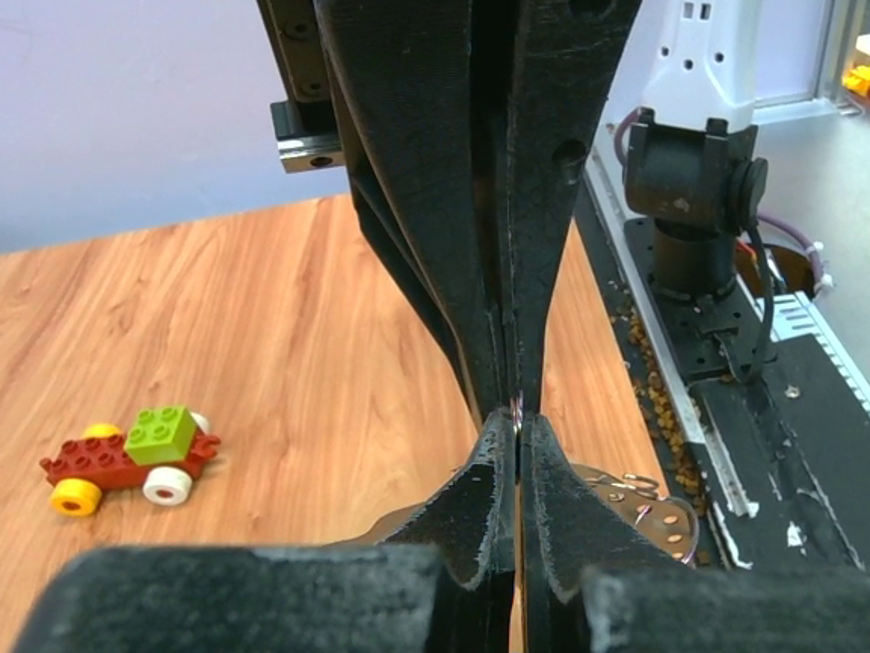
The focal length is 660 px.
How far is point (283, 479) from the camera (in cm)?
43.9
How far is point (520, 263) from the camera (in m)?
0.14
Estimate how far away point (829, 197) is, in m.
0.60
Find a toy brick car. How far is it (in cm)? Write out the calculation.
Location: (153, 460)
Opposite edges: (47, 472), (216, 450)
Size in pixels = √((216 − 47)² + (472 − 450)²) = 170 px
Actual size ≈ 10.9 cm
Depth = focal length × actual size ÷ size in pixels = 660 × 10.9 ÷ 170 = 42.3 cm
